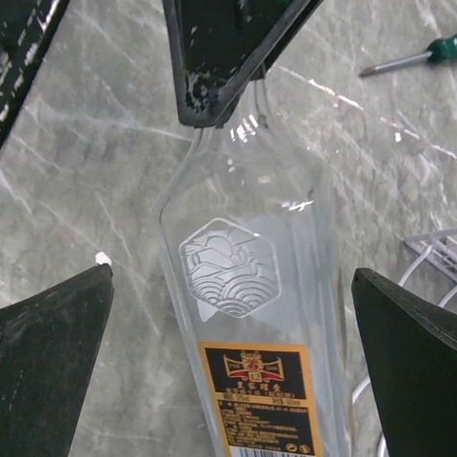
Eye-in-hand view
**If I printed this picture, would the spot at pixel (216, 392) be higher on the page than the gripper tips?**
No.

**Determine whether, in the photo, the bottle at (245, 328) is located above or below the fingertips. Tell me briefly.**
The bottle at (245, 328) appears below the fingertips in the photo.

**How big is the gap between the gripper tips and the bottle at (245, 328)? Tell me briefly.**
My estimate: 1.0 in.

